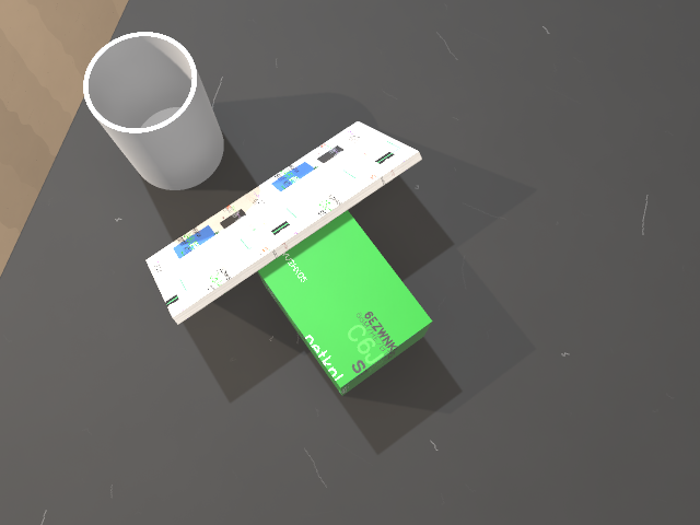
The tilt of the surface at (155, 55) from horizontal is 90 deg.
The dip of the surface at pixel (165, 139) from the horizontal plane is 90 deg.
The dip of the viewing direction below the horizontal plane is 74 deg.
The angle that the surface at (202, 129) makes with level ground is 90 deg.
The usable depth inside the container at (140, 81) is 3 inches.
